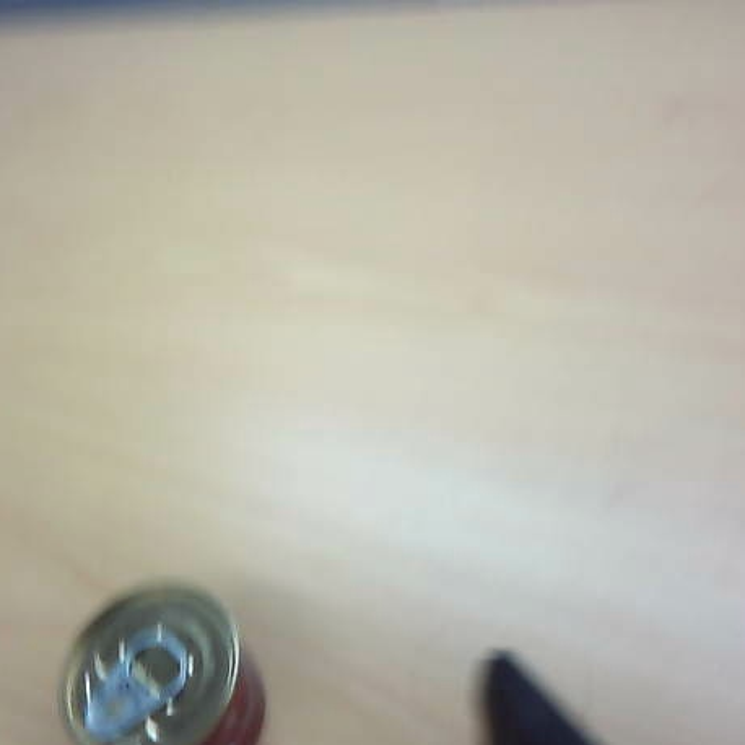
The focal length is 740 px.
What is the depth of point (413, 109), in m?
0.52
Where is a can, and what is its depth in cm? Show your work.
Position in the image: (161, 684)
Edges: (64, 683), (261, 683)
Size in the image = 261 - 64 = 197 px
Real size ~ 6.1 cm
Distance from the camera = focal length * real size / size in the image = 740 * 6.1 / 197 = 22.9 cm
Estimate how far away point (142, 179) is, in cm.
52.9
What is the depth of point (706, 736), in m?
0.21
